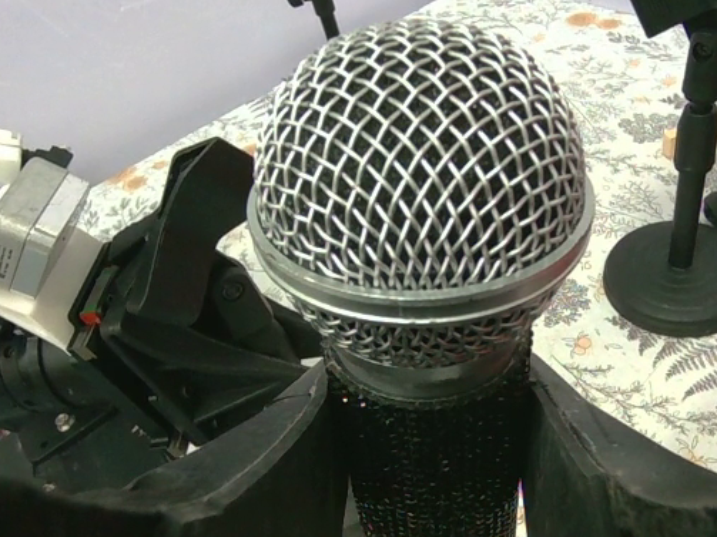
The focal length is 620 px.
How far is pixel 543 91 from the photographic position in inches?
3.36

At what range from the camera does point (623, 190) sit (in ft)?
1.736

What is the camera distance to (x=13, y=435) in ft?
1.702

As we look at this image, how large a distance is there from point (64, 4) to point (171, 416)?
23.41 inches

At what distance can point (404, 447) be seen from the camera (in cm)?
11.0

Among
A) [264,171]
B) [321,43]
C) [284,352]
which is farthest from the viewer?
[321,43]

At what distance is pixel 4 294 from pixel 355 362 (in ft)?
0.693

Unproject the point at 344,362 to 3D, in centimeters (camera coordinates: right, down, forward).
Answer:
(-0.2, 1.6, 10.3)

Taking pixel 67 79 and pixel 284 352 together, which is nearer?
pixel 284 352

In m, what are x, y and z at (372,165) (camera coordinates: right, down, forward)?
(0.002, -0.013, 0.080)

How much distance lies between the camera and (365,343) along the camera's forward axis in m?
0.090

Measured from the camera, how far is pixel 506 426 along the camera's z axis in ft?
0.363

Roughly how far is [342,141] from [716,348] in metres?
0.403

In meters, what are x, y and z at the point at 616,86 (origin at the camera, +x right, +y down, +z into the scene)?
(0.281, -0.199, 0.644)

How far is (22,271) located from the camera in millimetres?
257

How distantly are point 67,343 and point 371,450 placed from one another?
0.208 metres

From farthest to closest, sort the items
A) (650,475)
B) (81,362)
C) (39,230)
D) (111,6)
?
(111,6)
(81,362)
(39,230)
(650,475)

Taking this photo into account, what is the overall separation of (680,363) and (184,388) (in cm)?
31.4

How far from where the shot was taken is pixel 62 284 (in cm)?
27.3

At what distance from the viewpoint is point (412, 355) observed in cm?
9.0

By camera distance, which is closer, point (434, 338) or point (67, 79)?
point (434, 338)

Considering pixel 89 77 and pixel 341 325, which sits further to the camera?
pixel 89 77

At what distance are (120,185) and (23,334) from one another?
0.483 metres
